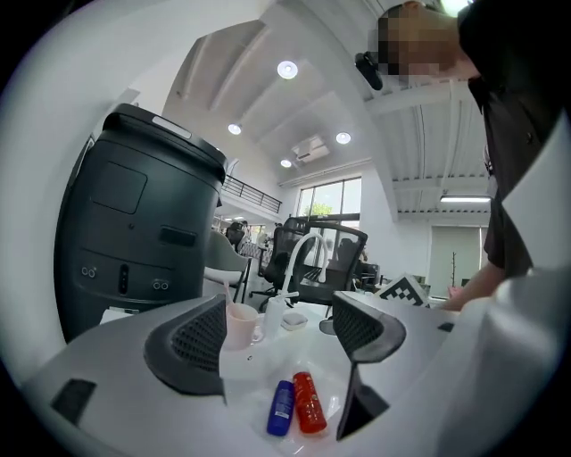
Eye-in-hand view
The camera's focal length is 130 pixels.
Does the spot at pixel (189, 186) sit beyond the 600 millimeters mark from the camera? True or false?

false

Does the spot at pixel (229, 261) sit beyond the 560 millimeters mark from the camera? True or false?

true

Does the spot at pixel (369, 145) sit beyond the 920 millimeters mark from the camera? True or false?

true

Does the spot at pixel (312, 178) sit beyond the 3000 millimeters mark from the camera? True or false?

true

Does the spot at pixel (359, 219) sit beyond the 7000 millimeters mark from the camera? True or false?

false

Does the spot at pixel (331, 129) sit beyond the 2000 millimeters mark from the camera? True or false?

true

